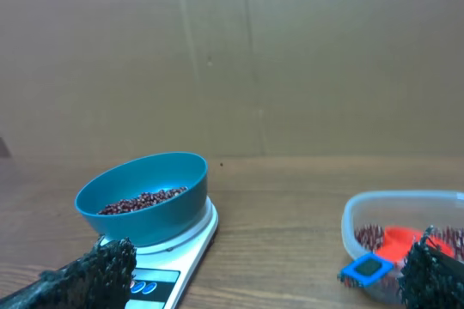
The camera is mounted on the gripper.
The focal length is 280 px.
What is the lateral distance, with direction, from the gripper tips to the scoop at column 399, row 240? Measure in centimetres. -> 12.9 cm right.
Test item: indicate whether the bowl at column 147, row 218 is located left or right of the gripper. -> Left.
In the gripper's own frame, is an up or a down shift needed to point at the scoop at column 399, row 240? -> Down.
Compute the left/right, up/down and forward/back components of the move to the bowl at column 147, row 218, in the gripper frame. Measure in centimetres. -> 14.0 cm left, then 12.3 cm down, then 17.8 cm forward.
